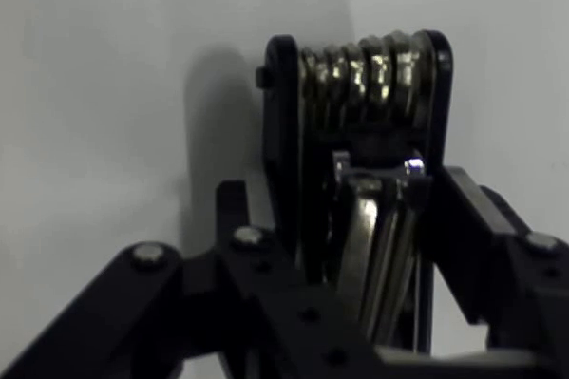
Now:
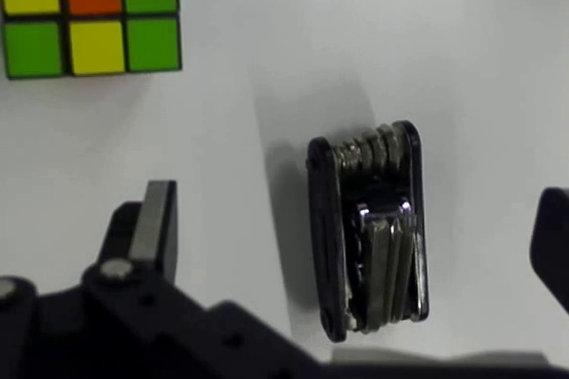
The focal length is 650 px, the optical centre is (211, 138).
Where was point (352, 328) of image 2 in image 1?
hidden
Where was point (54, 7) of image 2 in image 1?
out of view
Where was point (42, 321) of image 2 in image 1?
on the gripper
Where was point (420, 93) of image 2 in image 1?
out of view
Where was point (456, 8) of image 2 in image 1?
out of view
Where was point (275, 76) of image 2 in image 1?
out of view
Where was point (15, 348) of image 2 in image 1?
on the gripper
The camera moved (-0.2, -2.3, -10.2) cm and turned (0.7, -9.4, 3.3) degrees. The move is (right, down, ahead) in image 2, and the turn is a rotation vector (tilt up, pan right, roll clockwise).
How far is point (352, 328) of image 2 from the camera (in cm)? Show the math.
Match in image 1: hidden, so can't triangulate
Depth by eye ≈ 27.2 cm
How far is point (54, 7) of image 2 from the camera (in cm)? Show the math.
Match in image 1: out of view, so can't triangulate
Depth by eye ≈ 19.2 cm
